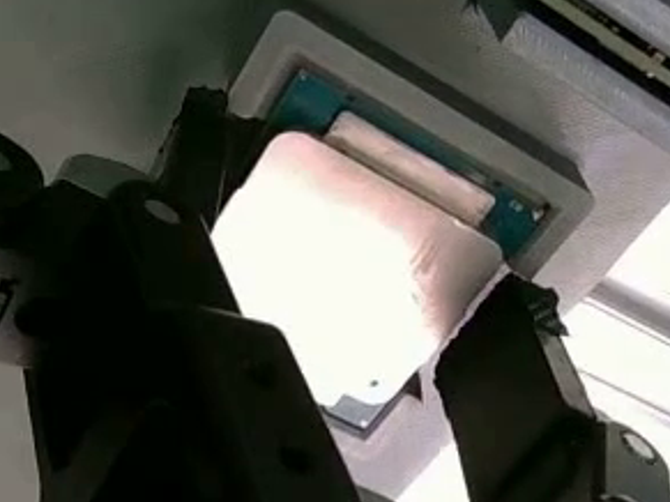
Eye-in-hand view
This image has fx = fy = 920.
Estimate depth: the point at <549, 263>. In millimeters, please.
Close to 164 mm.
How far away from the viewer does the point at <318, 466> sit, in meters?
0.079 m.
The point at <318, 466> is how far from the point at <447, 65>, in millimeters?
Best guess: 85 mm.
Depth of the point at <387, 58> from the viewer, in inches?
It's about 5.6 in away.
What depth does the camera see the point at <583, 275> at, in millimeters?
Looks like 166 mm.
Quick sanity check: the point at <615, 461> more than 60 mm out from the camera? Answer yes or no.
yes
